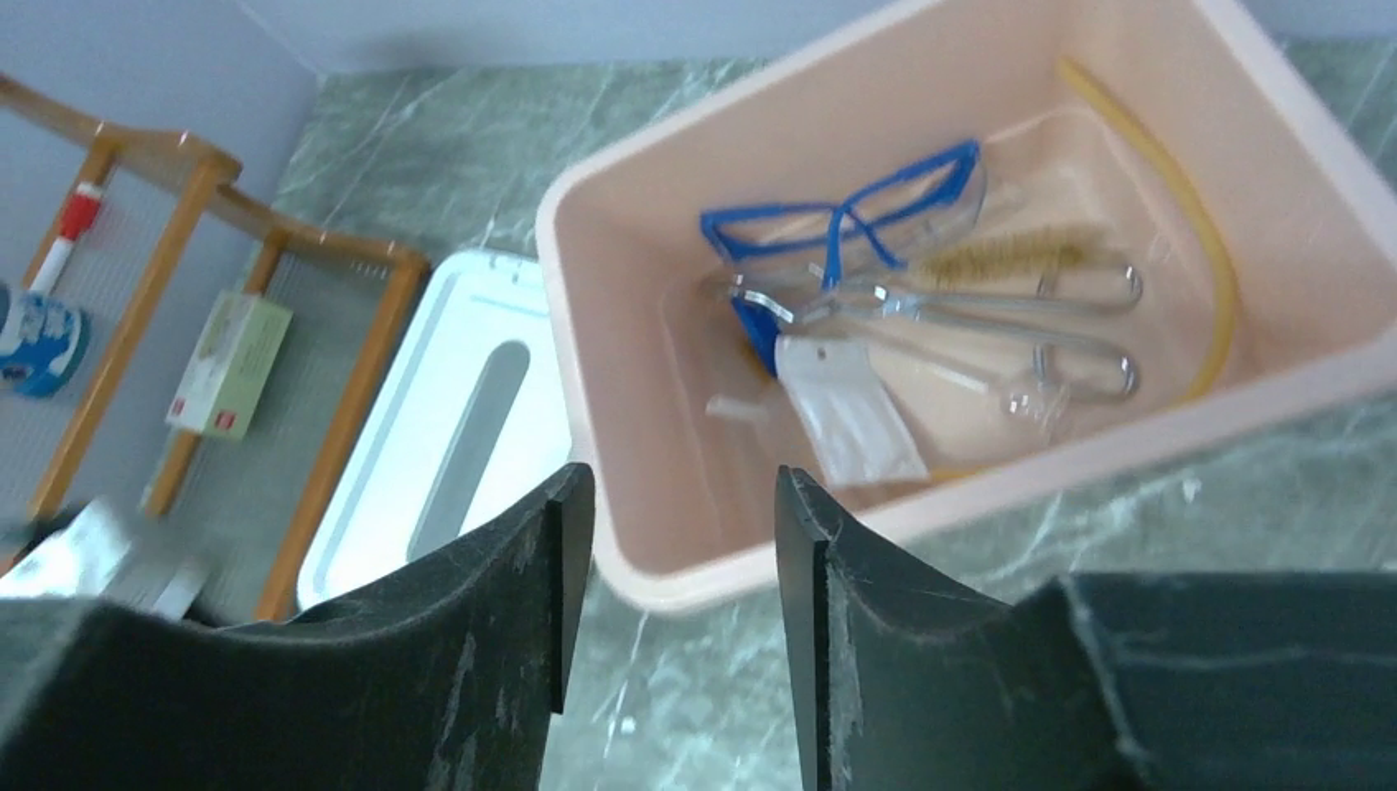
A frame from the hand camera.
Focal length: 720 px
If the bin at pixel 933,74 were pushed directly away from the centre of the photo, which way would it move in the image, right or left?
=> Right
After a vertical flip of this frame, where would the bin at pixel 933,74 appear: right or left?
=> Right
